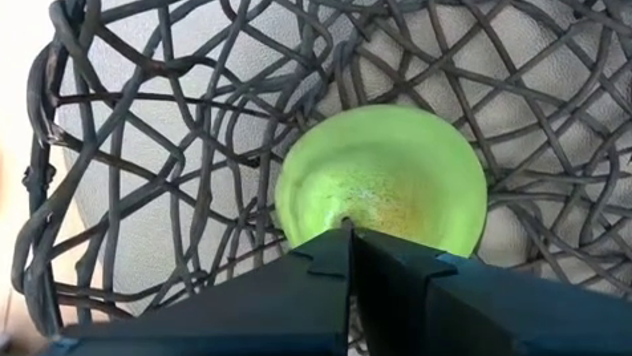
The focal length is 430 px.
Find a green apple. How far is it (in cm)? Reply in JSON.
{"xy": [383, 181], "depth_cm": 12.3}
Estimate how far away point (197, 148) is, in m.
0.213
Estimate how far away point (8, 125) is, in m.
0.220
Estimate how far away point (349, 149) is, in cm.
13.0
